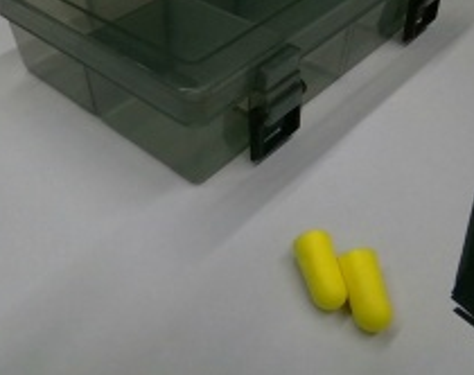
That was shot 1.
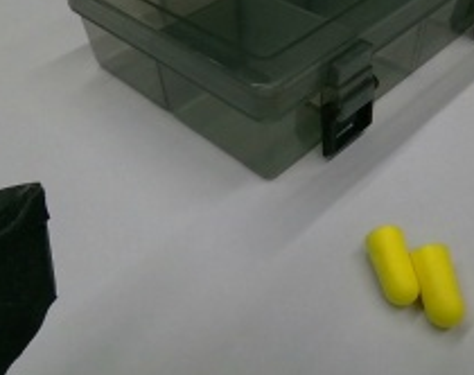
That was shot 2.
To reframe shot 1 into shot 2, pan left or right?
left
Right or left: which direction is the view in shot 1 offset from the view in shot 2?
right
